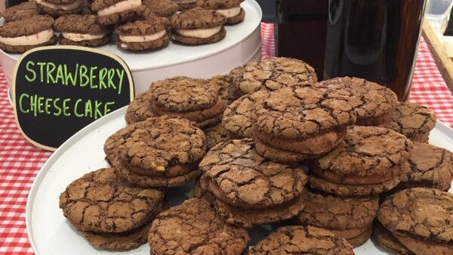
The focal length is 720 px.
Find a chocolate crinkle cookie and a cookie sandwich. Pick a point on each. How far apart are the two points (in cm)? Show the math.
Chocolate crinkle cookie: at (110, 209), depth ≈ 55.3 cm
Cookie sandwich: at (251, 185), depth ≈ 51.7 cm
Gap in the image plane ≈ 10.8 cm
Depth gap = 55.3 - 51.7 = 3.6 cm
Straight-line distance = √(gap in the image plane² + depth gap²) = √(10.8² + 3.6²) = 11.4 cm
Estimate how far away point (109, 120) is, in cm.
71.0
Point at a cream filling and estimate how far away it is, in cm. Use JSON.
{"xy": [143, 37], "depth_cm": 81.4}
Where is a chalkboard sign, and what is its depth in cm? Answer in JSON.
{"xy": [67, 91], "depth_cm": 77.1}
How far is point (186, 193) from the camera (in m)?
0.605
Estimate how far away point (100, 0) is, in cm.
81.7
